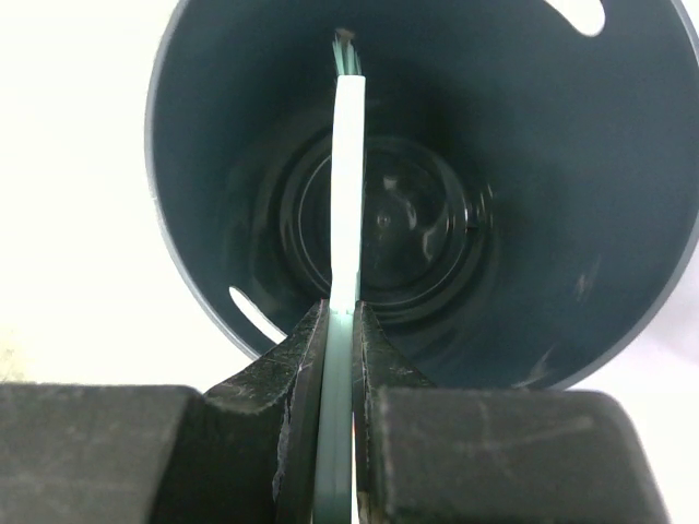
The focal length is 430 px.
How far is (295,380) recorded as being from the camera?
0.080 metres

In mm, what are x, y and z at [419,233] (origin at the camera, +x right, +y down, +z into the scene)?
(44, -19, 307)

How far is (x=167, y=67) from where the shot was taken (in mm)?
158

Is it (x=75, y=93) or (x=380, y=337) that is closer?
(x=380, y=337)

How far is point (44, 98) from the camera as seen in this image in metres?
0.387

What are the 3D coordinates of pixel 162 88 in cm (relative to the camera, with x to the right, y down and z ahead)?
(-7.3, -6.4, 15.9)

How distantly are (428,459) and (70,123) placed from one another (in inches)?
18.34

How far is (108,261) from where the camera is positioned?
0.373 metres

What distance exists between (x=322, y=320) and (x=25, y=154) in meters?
0.403

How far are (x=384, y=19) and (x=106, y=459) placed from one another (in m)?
0.216

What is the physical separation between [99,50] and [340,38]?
315 millimetres

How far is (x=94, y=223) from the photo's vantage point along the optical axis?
14.83 inches

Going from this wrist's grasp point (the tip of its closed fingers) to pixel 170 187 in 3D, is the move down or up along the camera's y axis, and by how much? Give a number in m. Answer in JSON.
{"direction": "up", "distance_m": 0.047}

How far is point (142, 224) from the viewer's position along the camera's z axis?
379 mm

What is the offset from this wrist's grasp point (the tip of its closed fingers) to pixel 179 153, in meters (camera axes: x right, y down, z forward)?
(-0.066, -0.061, 0.022)

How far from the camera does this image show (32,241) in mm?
371

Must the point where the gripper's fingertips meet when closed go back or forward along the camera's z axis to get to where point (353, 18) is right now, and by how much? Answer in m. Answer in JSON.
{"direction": "forward", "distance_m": 0.048}

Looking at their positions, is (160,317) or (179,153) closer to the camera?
(179,153)

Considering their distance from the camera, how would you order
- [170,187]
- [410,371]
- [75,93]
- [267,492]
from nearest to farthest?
1. [267,492]
2. [410,371]
3. [170,187]
4. [75,93]

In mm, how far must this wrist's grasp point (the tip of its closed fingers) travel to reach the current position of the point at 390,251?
156

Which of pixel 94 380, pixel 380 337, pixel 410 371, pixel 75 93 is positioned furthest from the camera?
pixel 75 93

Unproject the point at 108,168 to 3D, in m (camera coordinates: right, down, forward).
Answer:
(-0.225, -0.082, 0.383)

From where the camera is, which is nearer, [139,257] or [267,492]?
[267,492]

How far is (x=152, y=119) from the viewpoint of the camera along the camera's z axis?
15.8 centimetres

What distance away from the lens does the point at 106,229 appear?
0.377 metres

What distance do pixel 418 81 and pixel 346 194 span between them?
0.125 m

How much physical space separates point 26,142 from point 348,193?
384mm
